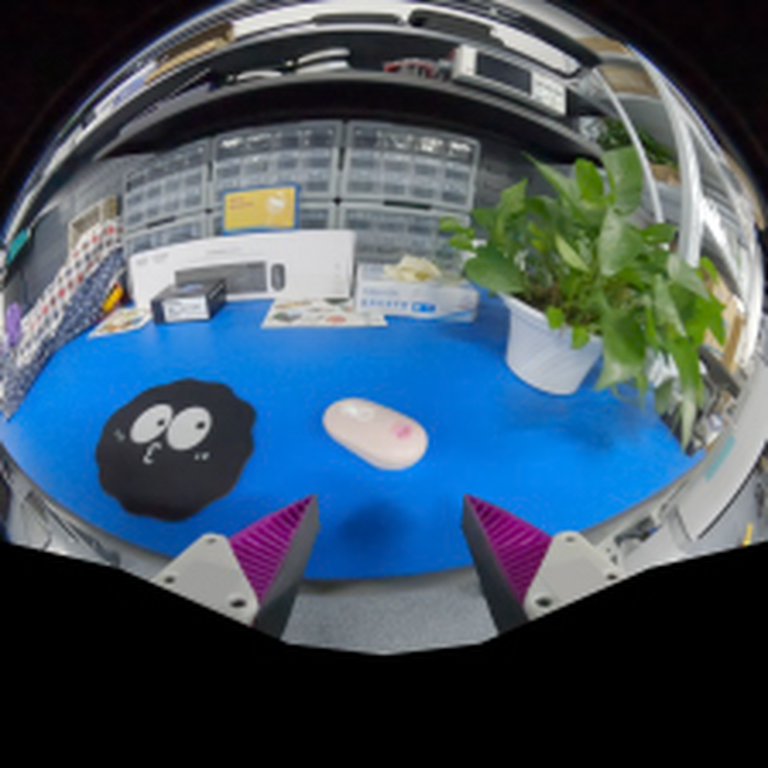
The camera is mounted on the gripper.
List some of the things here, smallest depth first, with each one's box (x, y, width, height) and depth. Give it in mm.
black mouse pad: [96, 381, 161, 140], 234 mm
pink computer mouse: [322, 398, 107, 72], 252 mm
small black box: [151, 281, 75, 41], 450 mm
yellow card: [223, 185, 75, 48], 455 mm
sticker sheet: [264, 298, 123, 31], 513 mm
white tissue box: [357, 264, 123, 58], 525 mm
white electronic device: [130, 230, 227, 79], 534 mm

